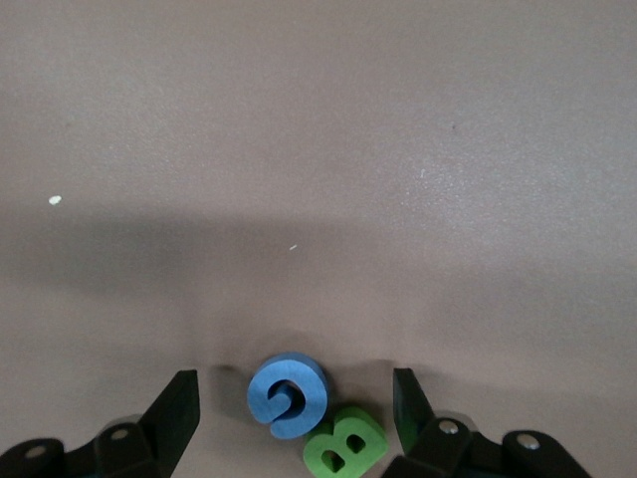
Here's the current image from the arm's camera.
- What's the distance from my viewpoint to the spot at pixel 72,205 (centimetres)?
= 16.3
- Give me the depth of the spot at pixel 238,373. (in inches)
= 6.4
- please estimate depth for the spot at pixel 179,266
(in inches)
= 6.4
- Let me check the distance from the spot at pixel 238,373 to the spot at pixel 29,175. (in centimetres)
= 12.3
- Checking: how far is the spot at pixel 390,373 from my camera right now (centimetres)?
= 15.9
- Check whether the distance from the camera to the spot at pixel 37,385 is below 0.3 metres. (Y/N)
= Y
